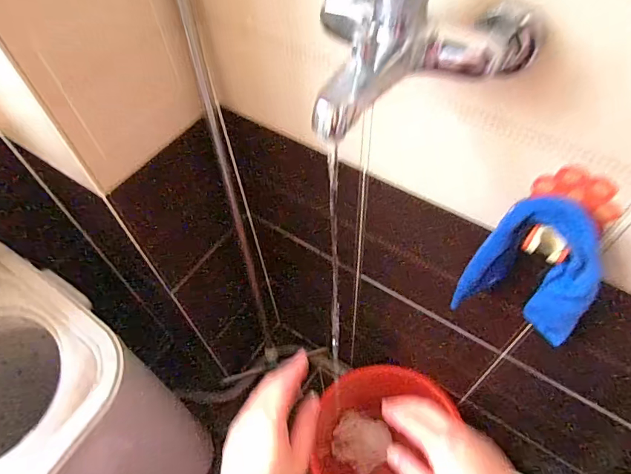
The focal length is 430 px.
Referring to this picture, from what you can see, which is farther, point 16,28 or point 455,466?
point 16,28

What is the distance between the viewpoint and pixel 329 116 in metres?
0.324

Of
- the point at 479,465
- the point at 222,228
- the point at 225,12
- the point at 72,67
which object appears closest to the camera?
the point at 479,465

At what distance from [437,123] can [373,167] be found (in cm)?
12.5

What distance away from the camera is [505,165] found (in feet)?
1.551

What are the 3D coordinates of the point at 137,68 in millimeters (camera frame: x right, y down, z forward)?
(-236, -224, 572)

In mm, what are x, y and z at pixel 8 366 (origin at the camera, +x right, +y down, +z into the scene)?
(-533, 226, 752)

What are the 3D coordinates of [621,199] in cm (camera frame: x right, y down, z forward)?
(30.2, -3.7, 41.8)

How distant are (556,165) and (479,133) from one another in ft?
0.274

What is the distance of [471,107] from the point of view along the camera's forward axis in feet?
1.472

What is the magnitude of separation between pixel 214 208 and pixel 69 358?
0.484 meters

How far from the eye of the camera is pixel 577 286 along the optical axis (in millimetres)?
480

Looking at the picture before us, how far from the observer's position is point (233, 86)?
27.03 inches

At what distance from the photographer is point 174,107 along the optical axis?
64.2cm

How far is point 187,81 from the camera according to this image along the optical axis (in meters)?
0.636

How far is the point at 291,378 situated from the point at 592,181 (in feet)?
1.168

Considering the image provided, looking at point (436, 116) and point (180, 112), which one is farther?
point (180, 112)

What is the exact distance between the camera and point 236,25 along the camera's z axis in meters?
0.616

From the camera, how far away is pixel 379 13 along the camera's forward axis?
34.0 centimetres

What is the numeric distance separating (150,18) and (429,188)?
1.392ft

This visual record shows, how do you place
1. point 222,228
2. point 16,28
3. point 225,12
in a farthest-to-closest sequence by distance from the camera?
point 222,228 > point 225,12 > point 16,28

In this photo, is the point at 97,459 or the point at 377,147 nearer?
the point at 377,147

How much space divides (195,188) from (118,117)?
394 mm
